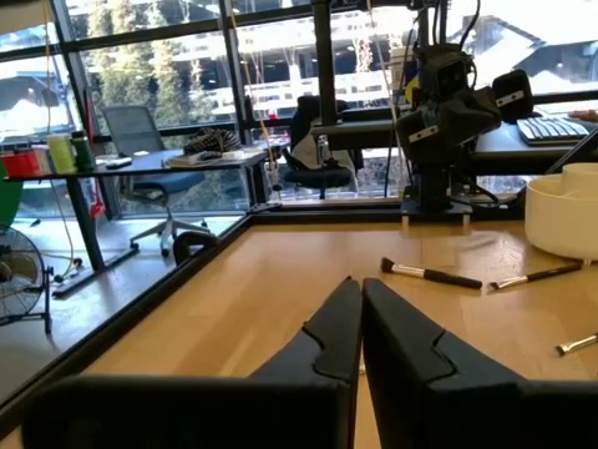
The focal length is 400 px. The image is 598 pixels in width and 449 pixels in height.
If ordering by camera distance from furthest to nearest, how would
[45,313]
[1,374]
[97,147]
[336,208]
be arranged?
[97,147], [45,313], [1,374], [336,208]

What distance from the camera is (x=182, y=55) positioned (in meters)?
3.53

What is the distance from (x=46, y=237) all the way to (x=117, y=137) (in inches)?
47.57

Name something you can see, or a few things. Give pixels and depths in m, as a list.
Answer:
- round cream divided dish (588, 212): 0.473 m

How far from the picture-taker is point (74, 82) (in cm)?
382.2

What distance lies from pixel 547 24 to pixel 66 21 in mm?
3961

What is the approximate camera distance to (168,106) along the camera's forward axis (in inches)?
145.34

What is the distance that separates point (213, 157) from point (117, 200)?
208.1 centimetres

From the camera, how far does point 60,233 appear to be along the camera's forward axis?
3.78 meters

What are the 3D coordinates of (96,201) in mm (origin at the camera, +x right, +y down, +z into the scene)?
(-1886, -214, 3886)

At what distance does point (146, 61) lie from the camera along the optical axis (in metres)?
3.62

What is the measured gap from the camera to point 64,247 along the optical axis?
11.408ft

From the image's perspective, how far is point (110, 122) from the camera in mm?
3376

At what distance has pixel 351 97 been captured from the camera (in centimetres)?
318.5

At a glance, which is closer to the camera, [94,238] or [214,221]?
[94,238]

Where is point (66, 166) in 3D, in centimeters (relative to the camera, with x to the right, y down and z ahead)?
(-139.5, -34.8, 251.1)

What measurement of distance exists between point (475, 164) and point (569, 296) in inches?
21.71

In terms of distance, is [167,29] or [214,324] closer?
[214,324]
